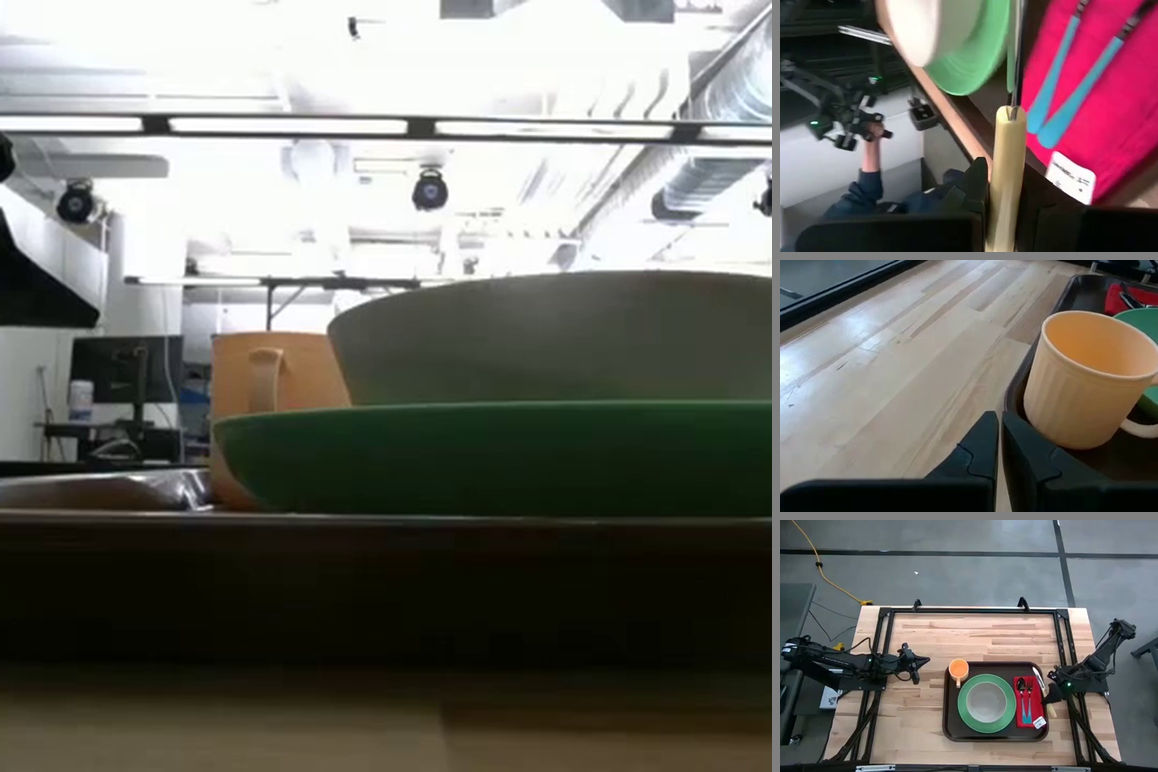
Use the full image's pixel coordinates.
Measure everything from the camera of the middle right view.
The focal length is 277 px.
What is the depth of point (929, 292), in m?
0.45
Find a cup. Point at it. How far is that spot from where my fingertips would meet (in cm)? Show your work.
Where the fingertips would meet: pixel (1002, 426), depth ≈ 11.0 cm
Cup: pixel (1090, 380), depth ≈ 18.0 cm
Ahead = object depth - fingertip depth = 18.0 - 11.0 = 7.0 cm
Right of the fingertips ≈ 6.4 cm
Down from the fingertips ≈ -1.7 cm
Distance = √(ahead² + right² + down²) = √(7.0² + 6.4² + (-1.7)²) = 9.6 cm
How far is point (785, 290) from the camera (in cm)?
220.1
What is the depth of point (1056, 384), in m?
0.20
